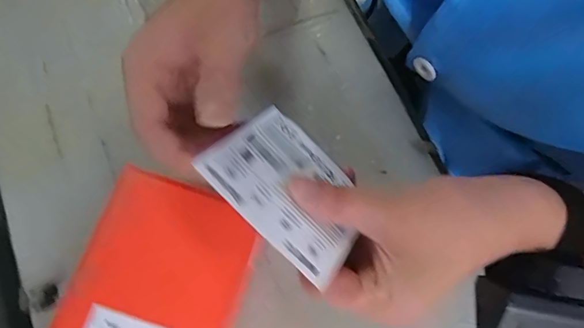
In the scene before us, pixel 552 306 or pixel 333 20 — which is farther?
pixel 333 20

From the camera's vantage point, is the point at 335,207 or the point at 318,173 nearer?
the point at 335,207

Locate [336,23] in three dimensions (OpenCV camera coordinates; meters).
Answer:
(0.036, -0.114, 0.359)

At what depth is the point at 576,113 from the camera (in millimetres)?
222

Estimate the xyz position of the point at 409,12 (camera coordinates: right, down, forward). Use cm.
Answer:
(7.9, -10.1, 29.5)

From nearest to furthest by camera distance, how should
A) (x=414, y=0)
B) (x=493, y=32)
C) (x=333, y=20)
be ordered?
1. (x=493, y=32)
2. (x=414, y=0)
3. (x=333, y=20)

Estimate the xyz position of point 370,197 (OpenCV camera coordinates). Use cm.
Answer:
(3.8, 1.6, 21.3)

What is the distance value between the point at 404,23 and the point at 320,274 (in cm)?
18.9

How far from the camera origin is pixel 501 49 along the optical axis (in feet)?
0.794

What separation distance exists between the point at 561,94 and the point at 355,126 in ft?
0.447

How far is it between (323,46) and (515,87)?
0.504 feet

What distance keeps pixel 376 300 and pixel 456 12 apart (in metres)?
0.164

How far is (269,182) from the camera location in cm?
22.1

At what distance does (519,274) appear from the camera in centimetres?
22.0

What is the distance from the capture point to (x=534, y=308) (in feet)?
0.720

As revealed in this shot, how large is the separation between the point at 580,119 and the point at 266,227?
0.166m

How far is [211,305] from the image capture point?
0.248 meters

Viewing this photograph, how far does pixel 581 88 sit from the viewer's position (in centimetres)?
21.3

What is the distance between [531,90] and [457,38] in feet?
0.170

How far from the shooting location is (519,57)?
236mm

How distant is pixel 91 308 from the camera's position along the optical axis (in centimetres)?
24.3

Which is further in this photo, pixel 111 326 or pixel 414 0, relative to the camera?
pixel 414 0

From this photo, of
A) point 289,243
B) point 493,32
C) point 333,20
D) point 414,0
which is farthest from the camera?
point 333,20
